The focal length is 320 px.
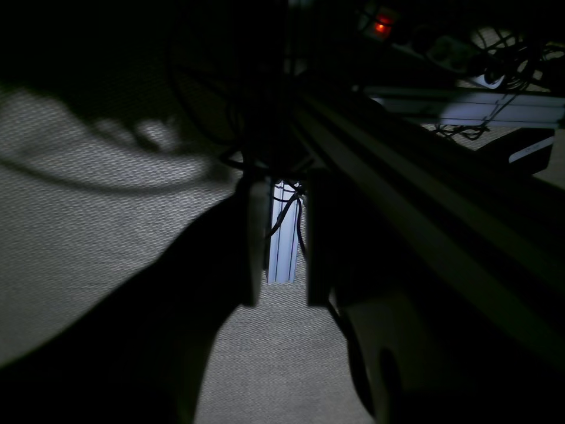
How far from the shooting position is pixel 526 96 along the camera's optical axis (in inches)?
19.51

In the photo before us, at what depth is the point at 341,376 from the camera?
2.874 ft

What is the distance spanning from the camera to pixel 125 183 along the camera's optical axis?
0.574 metres

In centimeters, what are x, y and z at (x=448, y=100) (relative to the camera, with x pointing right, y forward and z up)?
(26.2, 49.5, 17.5)

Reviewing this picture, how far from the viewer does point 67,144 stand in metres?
0.534

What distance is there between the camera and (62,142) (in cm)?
53.2

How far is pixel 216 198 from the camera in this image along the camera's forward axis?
1.991 ft

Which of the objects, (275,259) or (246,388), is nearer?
(275,259)

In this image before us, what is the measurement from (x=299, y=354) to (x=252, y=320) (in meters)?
0.178

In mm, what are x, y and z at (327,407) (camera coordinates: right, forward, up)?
(133, 925, -573)

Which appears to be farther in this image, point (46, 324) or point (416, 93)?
point (46, 324)

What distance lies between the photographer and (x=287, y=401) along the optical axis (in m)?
0.887

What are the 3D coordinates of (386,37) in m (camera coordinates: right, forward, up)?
(0.155, 0.471, 0.259)

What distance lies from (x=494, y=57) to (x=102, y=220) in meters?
0.716

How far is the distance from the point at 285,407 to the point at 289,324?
314 millimetres

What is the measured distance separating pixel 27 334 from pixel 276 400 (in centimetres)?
61.7

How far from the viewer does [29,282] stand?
2.105 feet

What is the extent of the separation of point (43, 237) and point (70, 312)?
18.9 centimetres

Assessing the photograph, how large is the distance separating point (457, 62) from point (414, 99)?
0.291 ft

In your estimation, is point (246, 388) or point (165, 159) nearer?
point (165, 159)

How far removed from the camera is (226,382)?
2.683 ft
